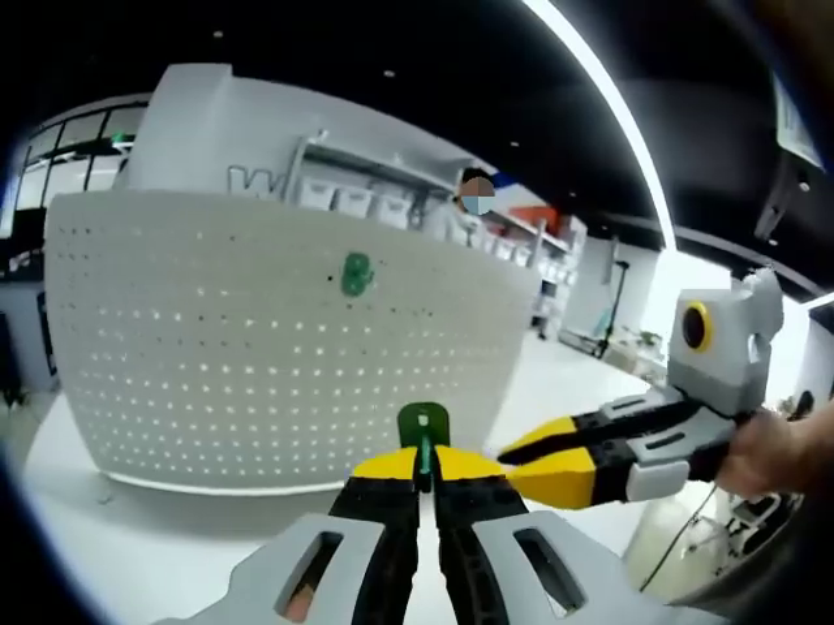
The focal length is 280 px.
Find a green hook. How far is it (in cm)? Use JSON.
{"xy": [356, 274], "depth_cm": 27.4}
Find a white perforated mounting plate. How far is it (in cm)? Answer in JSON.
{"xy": [248, 339], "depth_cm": 23.4}
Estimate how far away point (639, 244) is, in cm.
390.5
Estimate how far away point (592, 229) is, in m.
4.450
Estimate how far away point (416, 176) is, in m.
2.355
